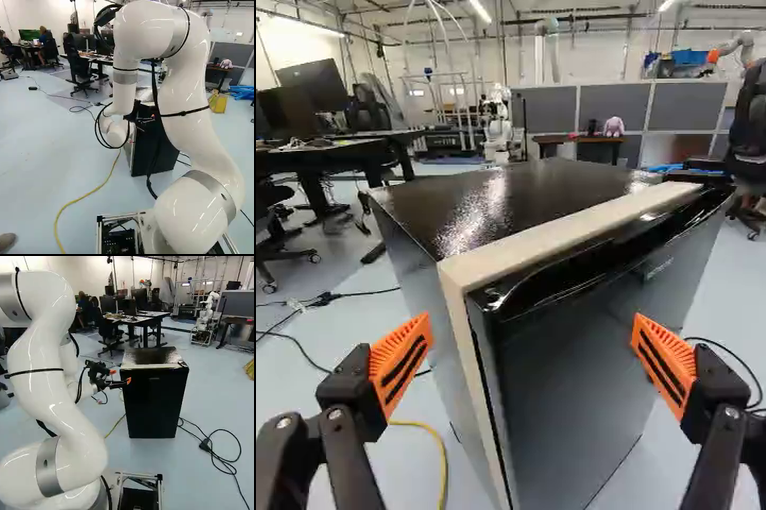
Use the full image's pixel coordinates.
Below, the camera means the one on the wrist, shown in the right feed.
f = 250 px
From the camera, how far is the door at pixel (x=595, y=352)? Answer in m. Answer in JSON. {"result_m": 0.286}
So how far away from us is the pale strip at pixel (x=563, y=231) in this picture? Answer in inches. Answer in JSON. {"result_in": 10.3}
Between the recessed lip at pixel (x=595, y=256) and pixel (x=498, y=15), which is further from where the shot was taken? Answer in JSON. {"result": "pixel (x=498, y=15)"}
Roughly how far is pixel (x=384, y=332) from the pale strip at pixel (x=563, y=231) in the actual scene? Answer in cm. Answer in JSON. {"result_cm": 125.0}
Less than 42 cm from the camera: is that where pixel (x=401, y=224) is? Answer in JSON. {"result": true}
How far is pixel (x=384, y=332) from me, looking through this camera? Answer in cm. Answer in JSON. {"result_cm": 125.1}
